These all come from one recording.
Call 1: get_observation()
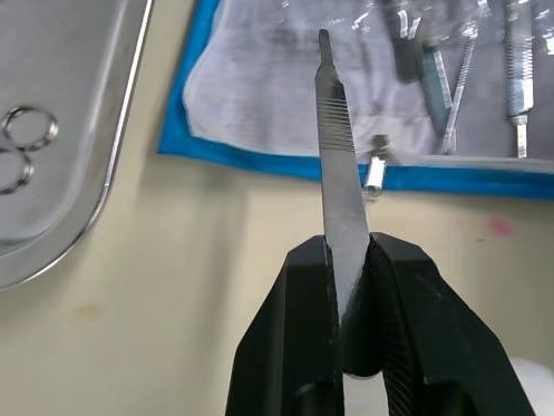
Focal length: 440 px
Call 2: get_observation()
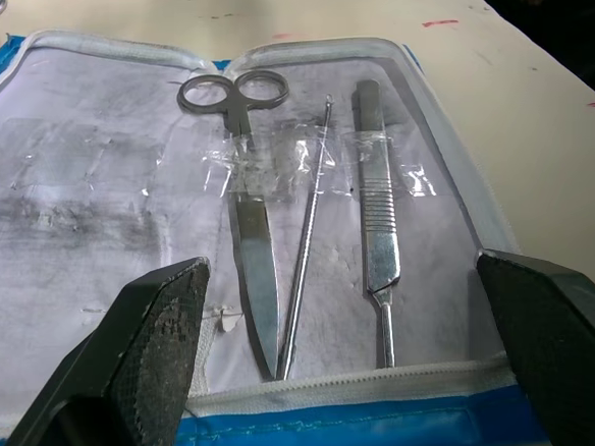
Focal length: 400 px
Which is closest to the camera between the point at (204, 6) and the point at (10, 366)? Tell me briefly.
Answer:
It looks like the point at (10, 366) is nearer.
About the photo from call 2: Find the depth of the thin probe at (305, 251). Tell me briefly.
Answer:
That's 4.2 in.
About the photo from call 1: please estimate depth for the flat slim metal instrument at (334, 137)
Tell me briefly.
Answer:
Approximately 4.7 in.
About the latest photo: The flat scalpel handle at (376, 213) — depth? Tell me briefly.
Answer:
Maybe 4.4 in.
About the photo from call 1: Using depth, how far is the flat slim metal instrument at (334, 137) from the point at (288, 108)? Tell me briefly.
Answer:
Looks like 2.4 in.
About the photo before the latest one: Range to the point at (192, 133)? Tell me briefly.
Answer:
The depth is 6.9 in.
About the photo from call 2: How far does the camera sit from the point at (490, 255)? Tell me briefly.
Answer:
Looks like 3.7 in.
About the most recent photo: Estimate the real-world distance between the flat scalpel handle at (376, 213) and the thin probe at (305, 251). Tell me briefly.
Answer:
About 0.9 in apart.
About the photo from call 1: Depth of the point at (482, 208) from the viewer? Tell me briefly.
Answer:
The point at (482, 208) sits about 6.3 in away.
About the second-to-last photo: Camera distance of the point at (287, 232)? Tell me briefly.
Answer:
I'd estimate 6.4 in.
